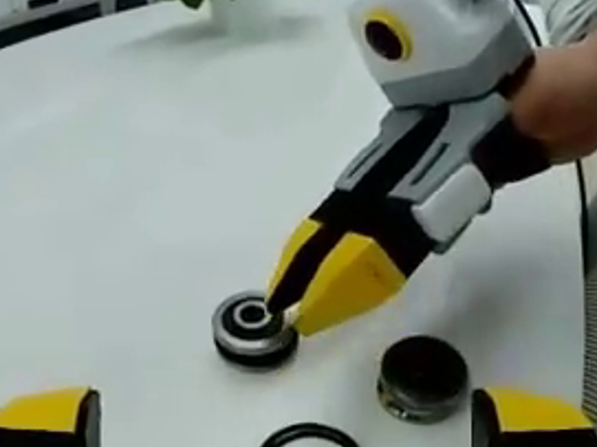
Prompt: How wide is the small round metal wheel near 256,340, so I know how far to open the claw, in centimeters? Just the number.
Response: 4.3

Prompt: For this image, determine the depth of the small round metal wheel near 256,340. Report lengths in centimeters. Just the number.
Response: 21.4

